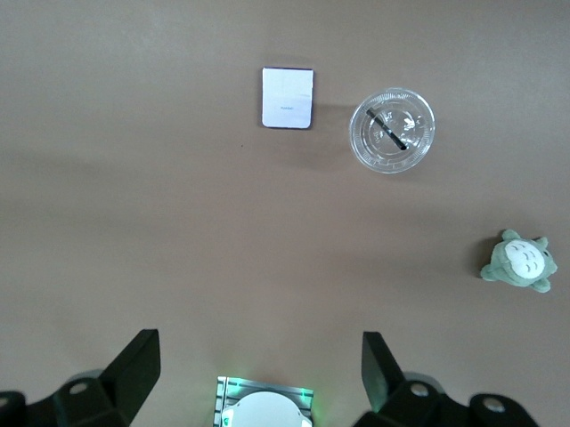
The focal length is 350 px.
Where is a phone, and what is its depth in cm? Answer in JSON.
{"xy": [288, 97], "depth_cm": 52.0}
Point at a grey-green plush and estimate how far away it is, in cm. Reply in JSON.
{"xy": [519, 262], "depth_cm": 52.4}
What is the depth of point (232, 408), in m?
0.686
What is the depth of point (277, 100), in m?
0.522
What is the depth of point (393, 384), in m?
0.113
